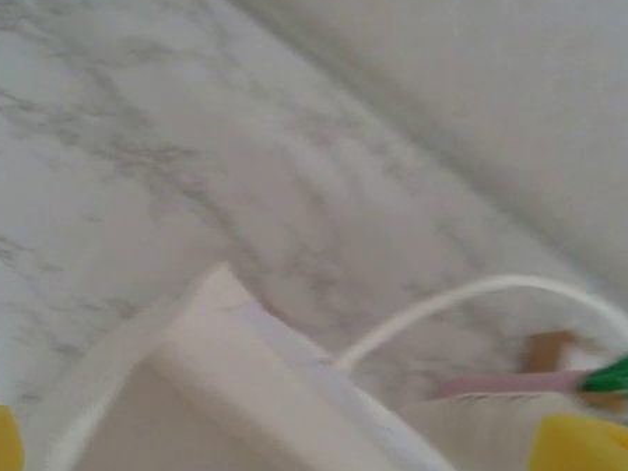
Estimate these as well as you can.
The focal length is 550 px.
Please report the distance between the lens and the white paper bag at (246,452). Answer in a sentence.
The white paper bag at (246,452) lies at roughly 44.9 cm from the camera.
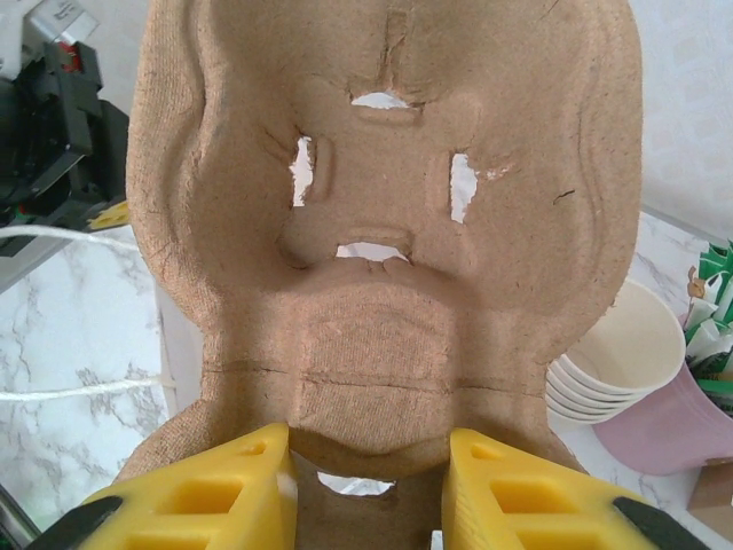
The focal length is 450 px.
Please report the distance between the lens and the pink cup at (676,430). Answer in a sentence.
The pink cup at (676,430) lies at roughly 35.2 cm from the camera.
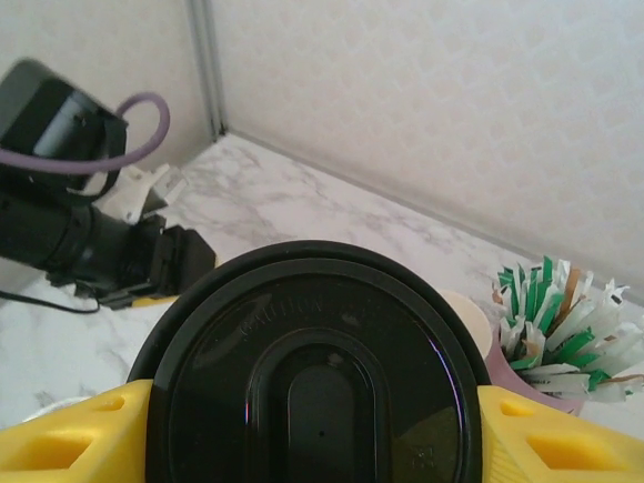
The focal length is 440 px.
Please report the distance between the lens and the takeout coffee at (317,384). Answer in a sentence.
The takeout coffee at (317,384) lies at roughly 8.8 cm from the camera.
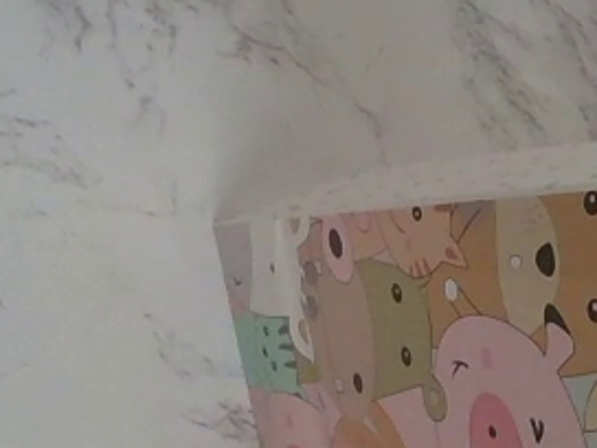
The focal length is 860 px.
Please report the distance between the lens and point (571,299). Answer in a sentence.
Point (571,299) lies at roughly 17.5 cm from the camera.
